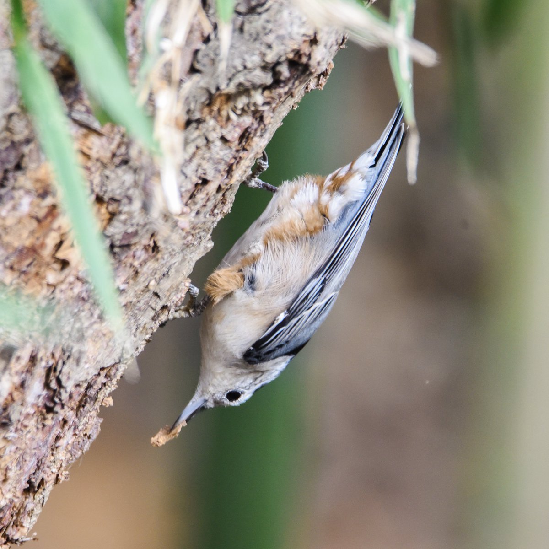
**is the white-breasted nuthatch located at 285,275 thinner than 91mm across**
Yes.

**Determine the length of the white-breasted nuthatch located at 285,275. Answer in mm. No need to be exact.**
~135mm.

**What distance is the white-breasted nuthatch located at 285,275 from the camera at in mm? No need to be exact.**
~258mm.

